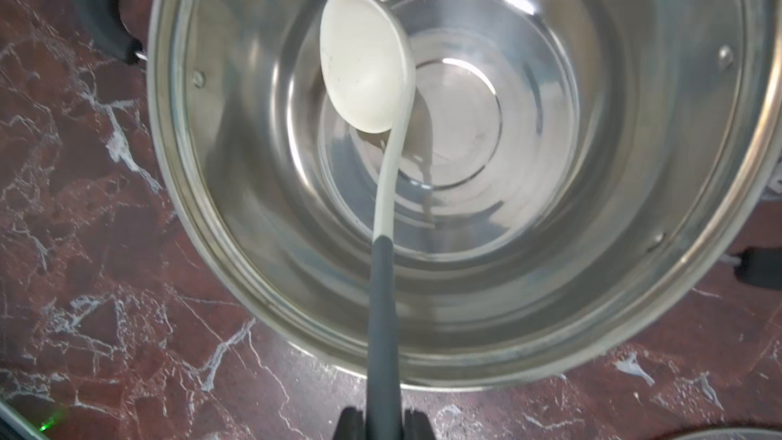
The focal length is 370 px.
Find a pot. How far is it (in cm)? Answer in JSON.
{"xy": [667, 42], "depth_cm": 16.3}
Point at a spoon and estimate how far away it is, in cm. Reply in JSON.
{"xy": [365, 64], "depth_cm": 21.7}
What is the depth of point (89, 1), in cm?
17.2
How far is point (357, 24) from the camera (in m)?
0.20
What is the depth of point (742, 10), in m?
0.13
